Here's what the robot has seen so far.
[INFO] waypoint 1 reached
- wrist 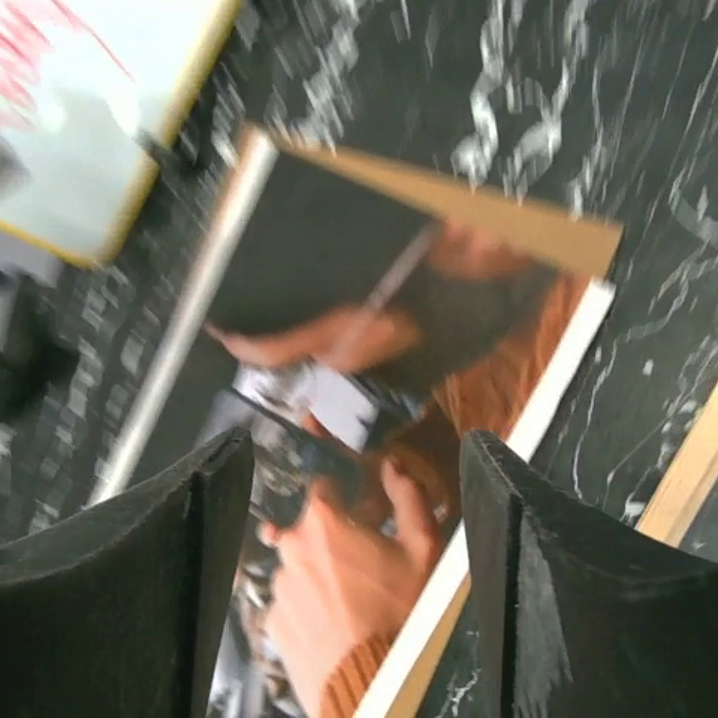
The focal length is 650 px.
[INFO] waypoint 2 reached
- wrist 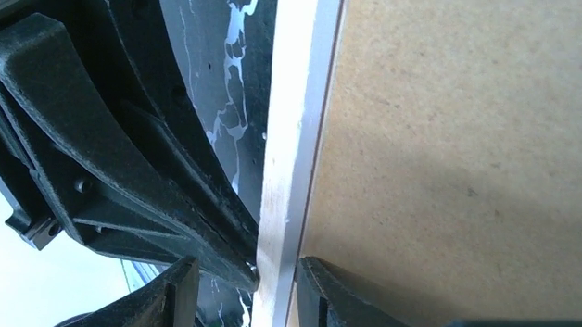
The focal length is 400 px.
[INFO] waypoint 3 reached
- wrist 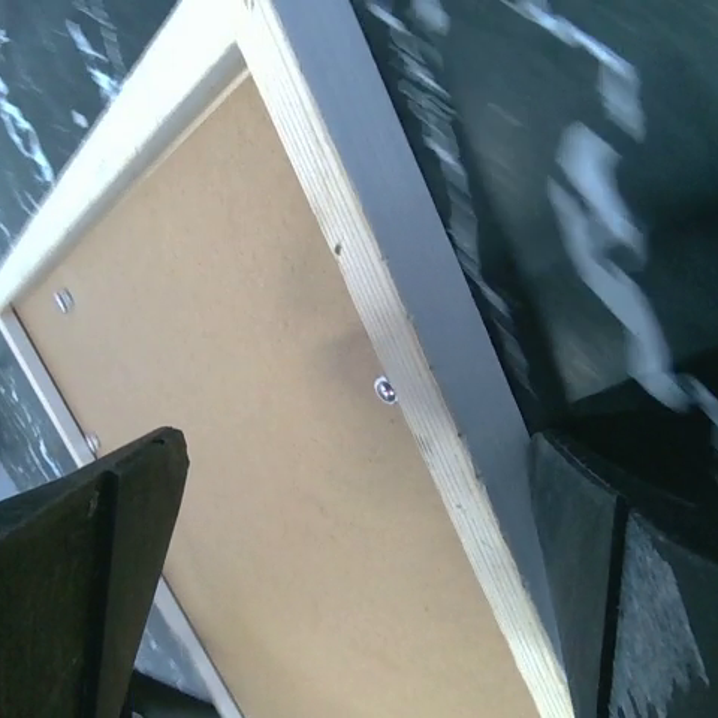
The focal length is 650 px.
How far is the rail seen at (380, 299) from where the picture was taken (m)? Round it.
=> 0.14 m.
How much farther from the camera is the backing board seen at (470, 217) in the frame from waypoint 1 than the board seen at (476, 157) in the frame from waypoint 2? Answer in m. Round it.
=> 0.31 m.
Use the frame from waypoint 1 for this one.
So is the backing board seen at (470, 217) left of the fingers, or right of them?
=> Right.
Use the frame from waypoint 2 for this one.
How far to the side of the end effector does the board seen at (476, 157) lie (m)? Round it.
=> Right 0.05 m.
